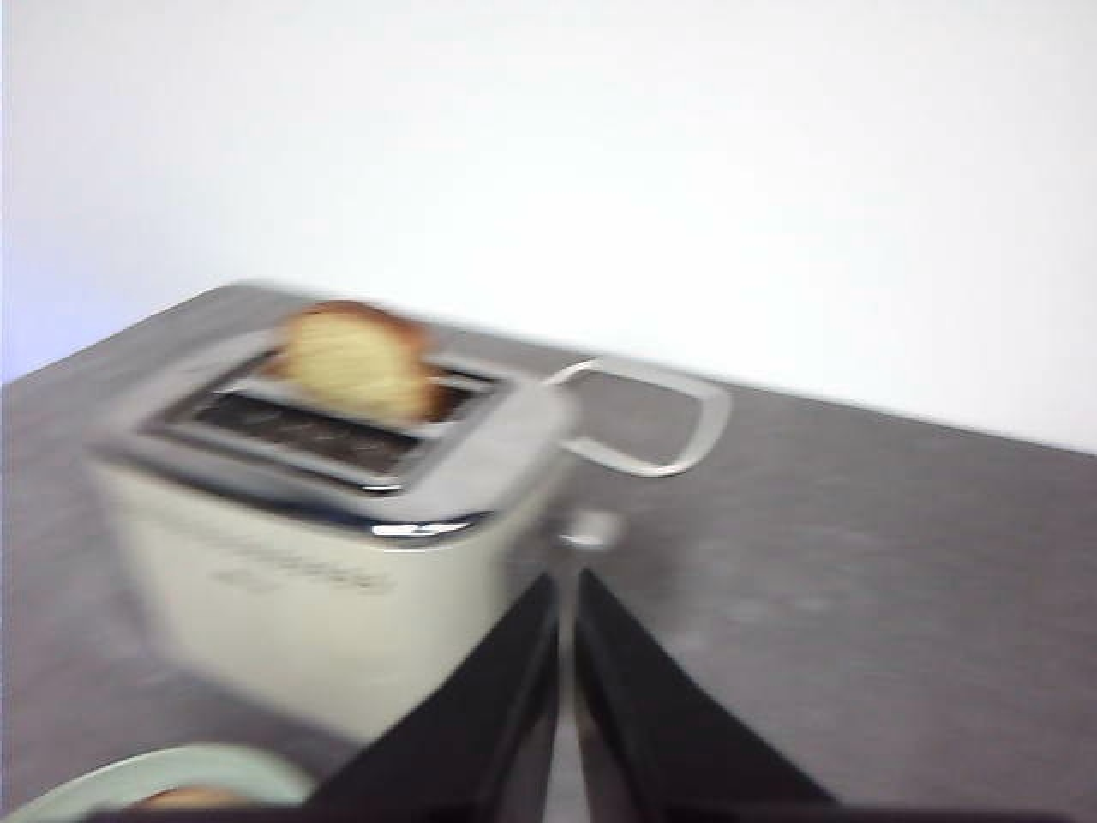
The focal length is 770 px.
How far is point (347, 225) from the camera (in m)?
0.908
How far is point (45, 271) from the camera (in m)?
1.220
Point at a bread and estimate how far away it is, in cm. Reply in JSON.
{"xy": [352, 355], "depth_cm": 44.5}
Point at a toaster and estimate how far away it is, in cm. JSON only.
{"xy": [314, 552], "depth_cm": 36.2}
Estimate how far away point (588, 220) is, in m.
0.768
